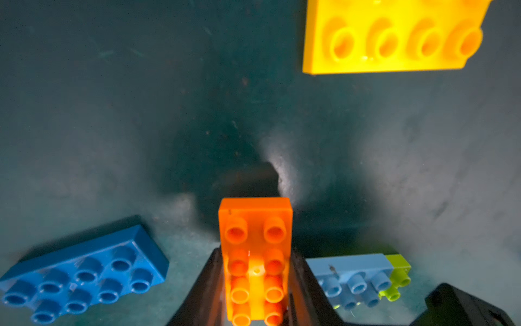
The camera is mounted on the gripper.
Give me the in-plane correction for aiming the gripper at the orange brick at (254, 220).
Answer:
left by 2 mm; up by 32 mm
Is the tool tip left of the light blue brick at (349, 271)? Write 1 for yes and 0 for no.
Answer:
1
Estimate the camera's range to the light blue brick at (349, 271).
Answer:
107 mm
